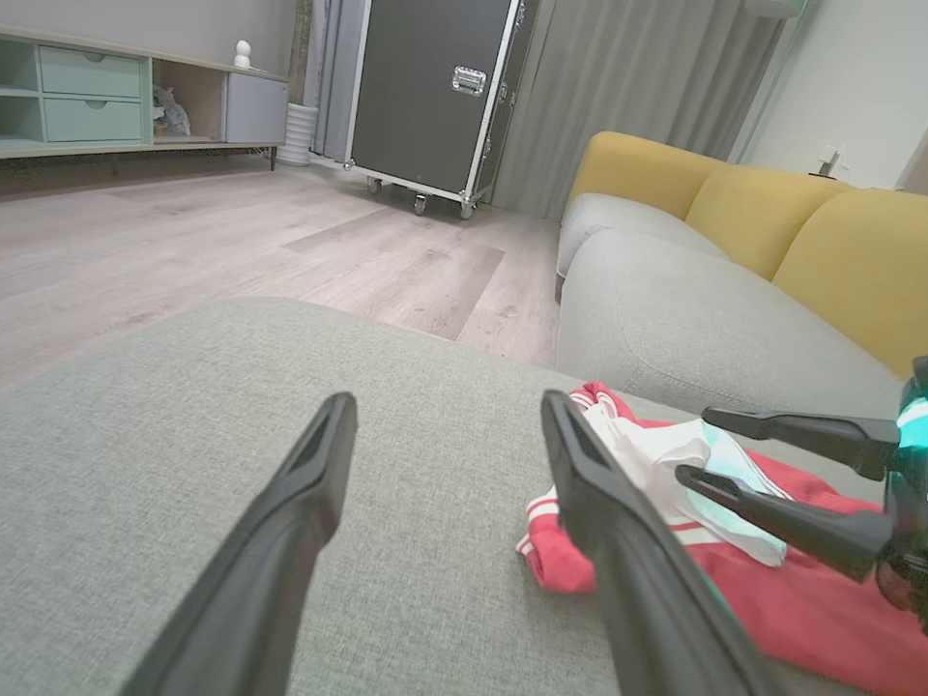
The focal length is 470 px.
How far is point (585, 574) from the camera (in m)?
0.20
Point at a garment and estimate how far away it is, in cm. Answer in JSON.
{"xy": [755, 599], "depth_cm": 22.0}
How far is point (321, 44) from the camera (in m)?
3.21
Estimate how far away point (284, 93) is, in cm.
250.6
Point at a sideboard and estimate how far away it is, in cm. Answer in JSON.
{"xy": [20, 96], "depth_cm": 139.7}
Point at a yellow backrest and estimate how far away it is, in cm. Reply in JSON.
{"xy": [891, 251], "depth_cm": 100.5}
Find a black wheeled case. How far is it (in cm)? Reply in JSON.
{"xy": [425, 88], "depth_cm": 231.2}
